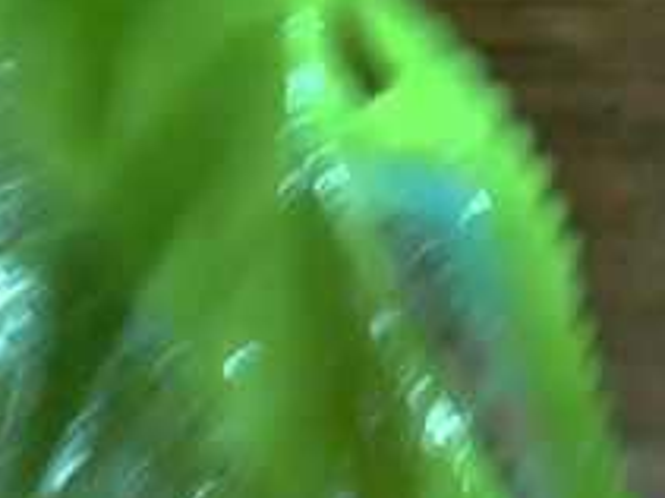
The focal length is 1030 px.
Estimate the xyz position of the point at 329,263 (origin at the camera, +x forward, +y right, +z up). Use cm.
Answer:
(8.5, 0.0, -0.1)

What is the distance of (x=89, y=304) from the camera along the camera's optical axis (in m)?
0.088

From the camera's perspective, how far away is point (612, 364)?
9.9 cm

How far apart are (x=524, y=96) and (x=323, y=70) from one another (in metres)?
0.020

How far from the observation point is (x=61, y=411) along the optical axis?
0.093m

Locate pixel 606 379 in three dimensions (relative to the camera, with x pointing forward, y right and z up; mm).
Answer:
(100, 27, -13)

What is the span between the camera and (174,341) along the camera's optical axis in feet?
0.289

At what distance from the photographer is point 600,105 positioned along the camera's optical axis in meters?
0.086

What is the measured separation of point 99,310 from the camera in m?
0.088

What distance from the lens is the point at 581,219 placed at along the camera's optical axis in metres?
0.092

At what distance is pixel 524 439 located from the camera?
0.324 feet

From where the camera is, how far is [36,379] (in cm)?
9.2

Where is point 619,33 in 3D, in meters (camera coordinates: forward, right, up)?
(0.083, 0.023, 0.017)
